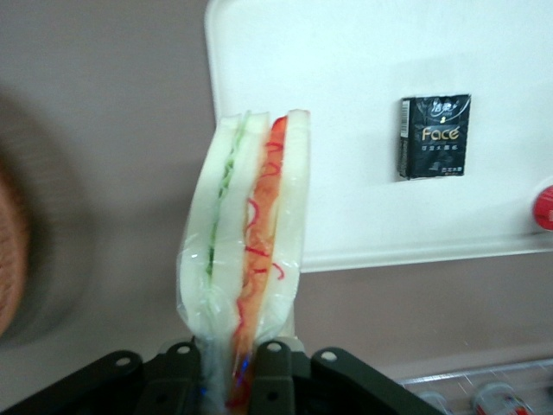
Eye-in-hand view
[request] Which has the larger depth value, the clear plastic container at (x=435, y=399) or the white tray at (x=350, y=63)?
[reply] the clear plastic container
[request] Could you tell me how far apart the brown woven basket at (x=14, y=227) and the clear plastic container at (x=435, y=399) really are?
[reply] approx. 0.471 m
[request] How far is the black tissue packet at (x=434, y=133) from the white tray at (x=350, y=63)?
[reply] approx. 0.097 m
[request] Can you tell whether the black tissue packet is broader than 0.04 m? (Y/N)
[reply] Y
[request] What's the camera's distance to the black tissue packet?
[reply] approx. 0.294 m
